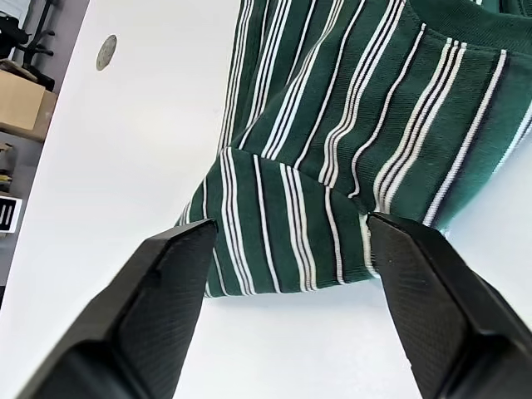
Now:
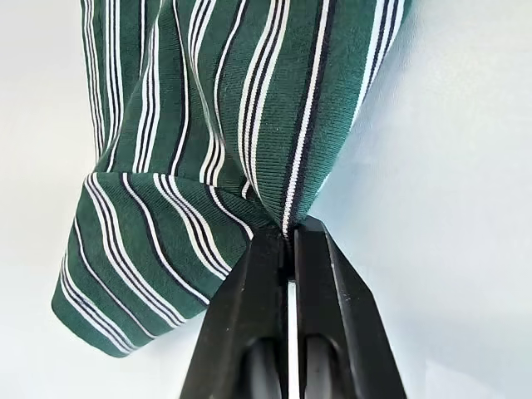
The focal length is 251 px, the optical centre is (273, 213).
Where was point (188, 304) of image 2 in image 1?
[268, 280]
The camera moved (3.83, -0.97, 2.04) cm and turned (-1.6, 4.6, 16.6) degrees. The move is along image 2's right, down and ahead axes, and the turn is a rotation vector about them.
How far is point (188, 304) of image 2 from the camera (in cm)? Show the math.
Same point in image 1: (268, 280)
Lens distortion: small
With the camera's turn undone = (268, 280) rotated by (1.6, -4.6, -16.6) degrees = (266, 274)
Disparity in x = 266 - 188 = 78 px
Pixels from centre = 266 - 273 = -7 px
Depth = (focal length × move right - pixels from centre × move ahead) / disparity = (251 × 3.83 - (-7) × 2.04) / 78 = (961.33 - (-14.28)) / 78 = 975.61 / 78 = 12.5 cm
